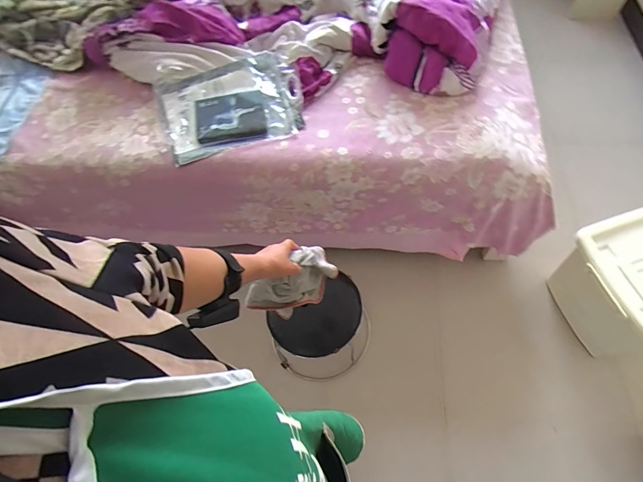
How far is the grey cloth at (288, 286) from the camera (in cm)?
75.1
